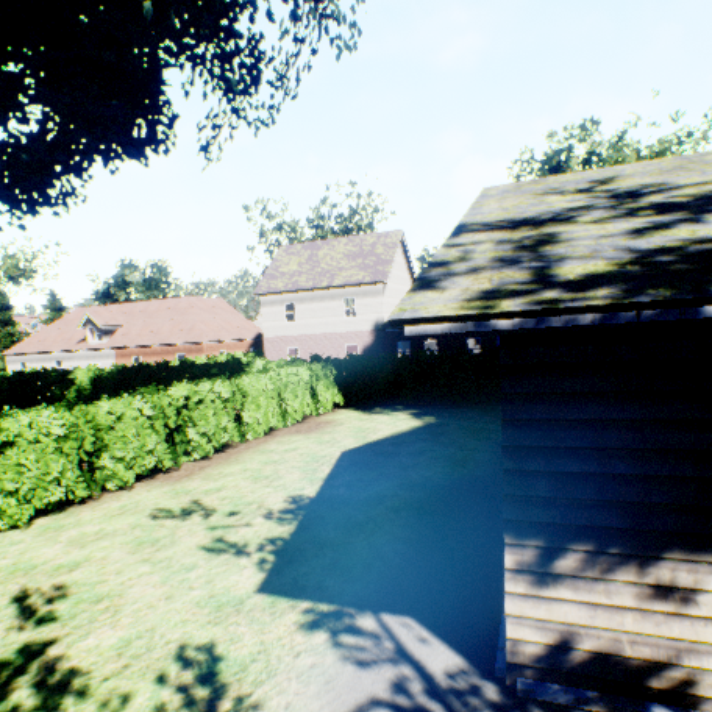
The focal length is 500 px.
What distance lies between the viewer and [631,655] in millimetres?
4173

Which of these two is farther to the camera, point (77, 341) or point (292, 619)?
point (77, 341)

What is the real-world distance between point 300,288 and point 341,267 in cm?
357

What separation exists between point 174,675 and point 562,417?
4.75 m

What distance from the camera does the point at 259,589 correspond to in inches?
265

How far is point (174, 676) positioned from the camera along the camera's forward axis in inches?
195

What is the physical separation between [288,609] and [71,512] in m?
6.82

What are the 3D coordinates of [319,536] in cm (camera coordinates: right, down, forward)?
(-65, 320, 850)

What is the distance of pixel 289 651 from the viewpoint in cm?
531

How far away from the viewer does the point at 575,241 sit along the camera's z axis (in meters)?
4.41

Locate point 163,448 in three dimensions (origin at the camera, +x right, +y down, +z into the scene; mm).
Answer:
(-5117, 2502, 12860)

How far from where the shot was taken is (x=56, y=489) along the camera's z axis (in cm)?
1047

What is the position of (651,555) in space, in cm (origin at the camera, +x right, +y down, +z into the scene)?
(245, 167, 409)

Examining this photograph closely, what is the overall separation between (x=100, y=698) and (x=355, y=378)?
19.1 meters

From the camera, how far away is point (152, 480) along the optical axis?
12678mm

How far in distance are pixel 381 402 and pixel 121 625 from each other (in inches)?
702

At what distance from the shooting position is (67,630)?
5.92 meters

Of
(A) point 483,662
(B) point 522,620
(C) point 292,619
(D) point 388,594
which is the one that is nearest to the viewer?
(B) point 522,620

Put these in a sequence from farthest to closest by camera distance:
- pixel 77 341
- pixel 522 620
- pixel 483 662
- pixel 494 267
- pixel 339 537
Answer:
pixel 77 341 → pixel 339 537 → pixel 483 662 → pixel 522 620 → pixel 494 267

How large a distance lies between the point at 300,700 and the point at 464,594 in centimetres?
269

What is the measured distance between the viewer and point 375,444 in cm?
1540

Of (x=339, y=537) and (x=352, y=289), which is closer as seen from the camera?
(x=339, y=537)

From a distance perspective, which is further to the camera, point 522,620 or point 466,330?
point 522,620
